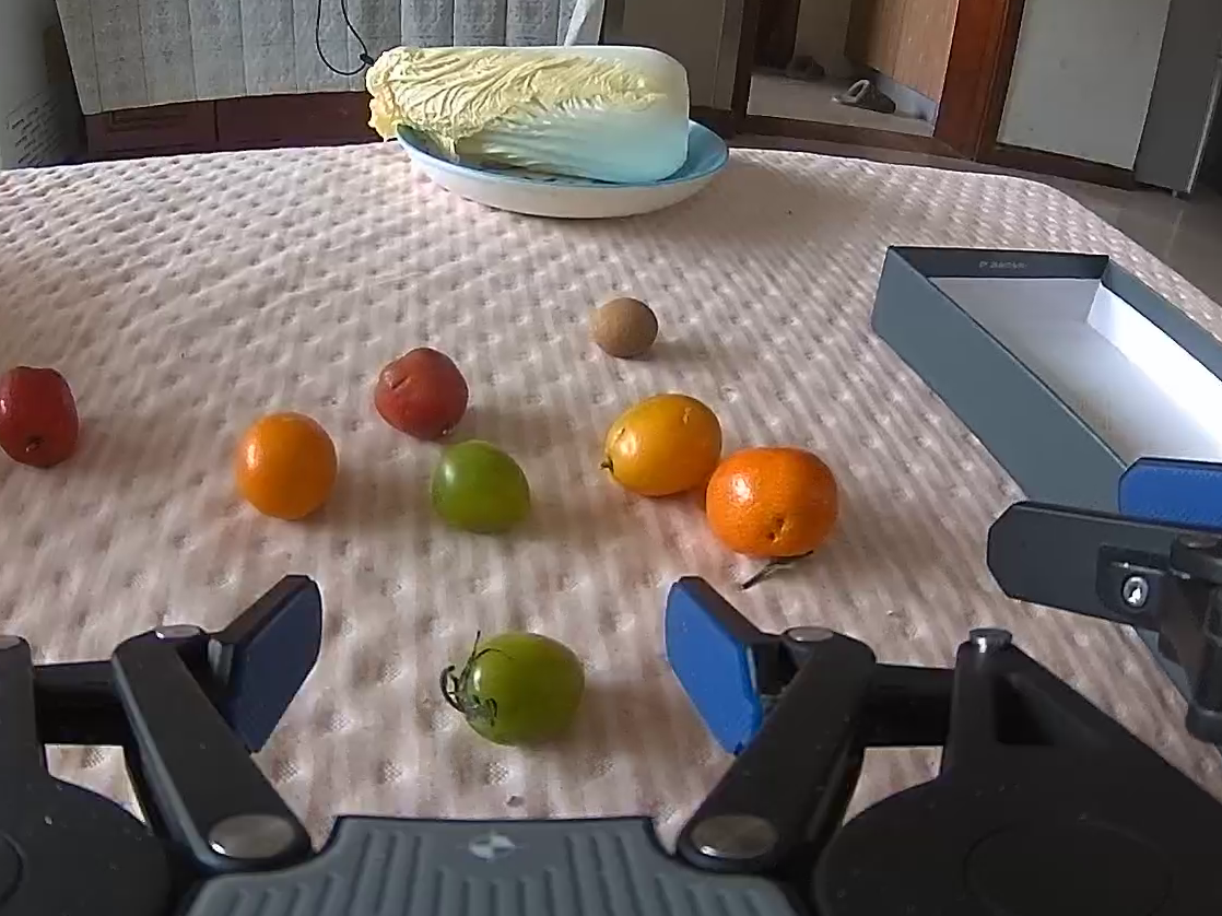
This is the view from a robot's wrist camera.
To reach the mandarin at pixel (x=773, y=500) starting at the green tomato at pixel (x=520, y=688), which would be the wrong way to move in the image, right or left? Left
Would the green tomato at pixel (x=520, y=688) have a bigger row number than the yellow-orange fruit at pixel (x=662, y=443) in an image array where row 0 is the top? Yes
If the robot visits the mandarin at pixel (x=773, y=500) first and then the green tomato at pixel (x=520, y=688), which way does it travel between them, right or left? Left
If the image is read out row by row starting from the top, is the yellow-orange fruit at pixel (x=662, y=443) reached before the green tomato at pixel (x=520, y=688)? Yes
